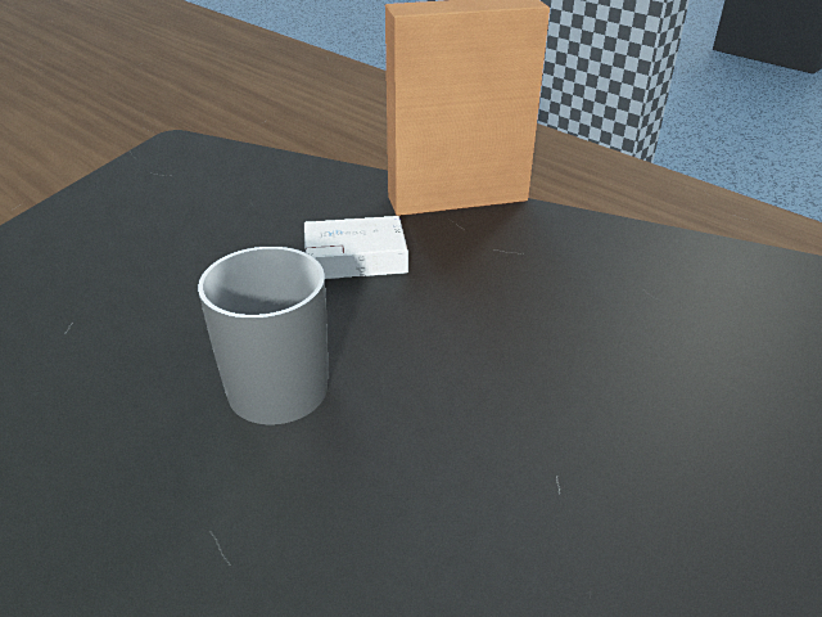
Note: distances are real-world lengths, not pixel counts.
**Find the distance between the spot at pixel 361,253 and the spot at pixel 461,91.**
110 millimeters.

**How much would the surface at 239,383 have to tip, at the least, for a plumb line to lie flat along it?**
3°.

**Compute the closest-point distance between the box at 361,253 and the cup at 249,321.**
60 millimeters.

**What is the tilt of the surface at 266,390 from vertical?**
3°.

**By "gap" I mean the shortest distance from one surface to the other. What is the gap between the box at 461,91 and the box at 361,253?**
26 millimeters.

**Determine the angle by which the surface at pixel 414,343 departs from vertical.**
90°.

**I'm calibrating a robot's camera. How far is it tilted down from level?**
37°.

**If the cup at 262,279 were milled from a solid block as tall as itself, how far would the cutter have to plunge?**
55 millimeters.

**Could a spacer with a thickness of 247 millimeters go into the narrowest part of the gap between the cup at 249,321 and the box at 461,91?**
No.

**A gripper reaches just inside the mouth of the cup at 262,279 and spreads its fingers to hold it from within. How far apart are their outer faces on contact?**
46 millimeters.

